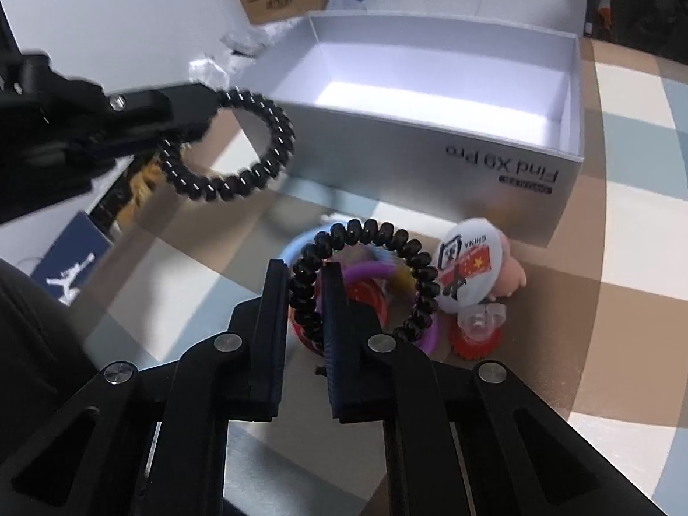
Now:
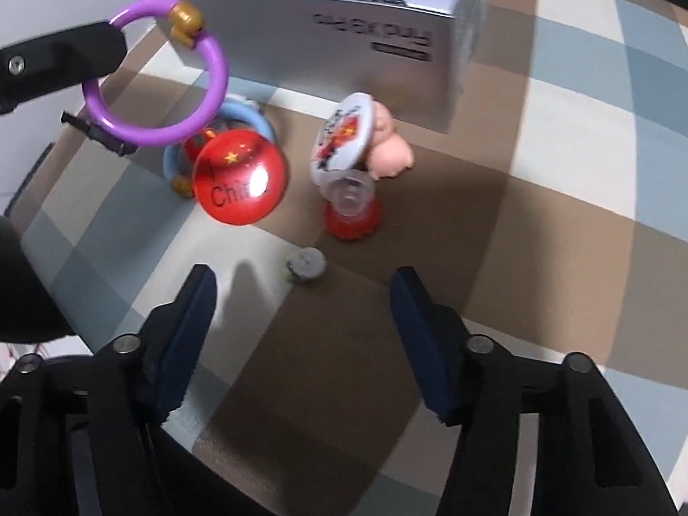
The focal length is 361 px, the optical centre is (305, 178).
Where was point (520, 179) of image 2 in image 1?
[610, 284]
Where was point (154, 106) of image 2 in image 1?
[236, 214]
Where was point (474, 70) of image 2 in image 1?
hidden
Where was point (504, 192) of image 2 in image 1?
[598, 298]
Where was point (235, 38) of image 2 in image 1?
[340, 153]
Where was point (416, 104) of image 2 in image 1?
[526, 225]
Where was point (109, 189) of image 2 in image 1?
[196, 304]
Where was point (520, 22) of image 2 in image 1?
[590, 120]
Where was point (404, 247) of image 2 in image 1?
[522, 360]
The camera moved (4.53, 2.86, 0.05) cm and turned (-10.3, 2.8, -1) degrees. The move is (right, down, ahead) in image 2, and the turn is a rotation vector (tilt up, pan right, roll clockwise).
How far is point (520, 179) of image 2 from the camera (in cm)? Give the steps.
In image 1: (610, 284)
Lens distortion: too large to triangulate
Depth by eye ≈ 13.0 cm
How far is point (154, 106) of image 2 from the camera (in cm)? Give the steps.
In image 1: (236, 214)
Lens distortion: too large to triangulate
Depth by eye ≈ 21.7 cm
